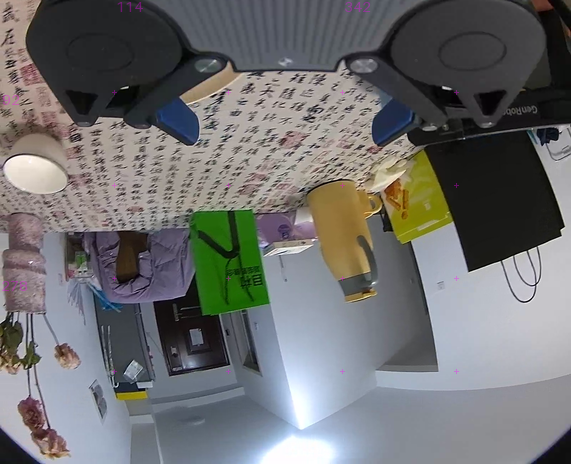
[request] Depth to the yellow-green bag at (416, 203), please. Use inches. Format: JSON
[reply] {"value_in": 25.7}
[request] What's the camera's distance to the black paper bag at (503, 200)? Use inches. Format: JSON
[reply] {"value_in": 16.5}
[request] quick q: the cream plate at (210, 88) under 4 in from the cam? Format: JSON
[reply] {"value": false}
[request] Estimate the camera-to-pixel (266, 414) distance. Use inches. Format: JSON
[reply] {"value_in": 116.8}
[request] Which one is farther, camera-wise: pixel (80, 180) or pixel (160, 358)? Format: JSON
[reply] {"value": "pixel (160, 358)"}
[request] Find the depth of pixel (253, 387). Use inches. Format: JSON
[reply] {"value_in": 138.9}
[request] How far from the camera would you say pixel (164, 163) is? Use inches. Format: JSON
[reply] {"value_in": 17.2}
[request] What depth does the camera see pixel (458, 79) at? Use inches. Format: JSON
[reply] {"value_in": 2.1}
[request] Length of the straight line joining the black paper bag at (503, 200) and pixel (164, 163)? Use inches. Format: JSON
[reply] {"value_in": 26.7}
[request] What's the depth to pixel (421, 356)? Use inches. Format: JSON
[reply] {"value_in": 125.5}
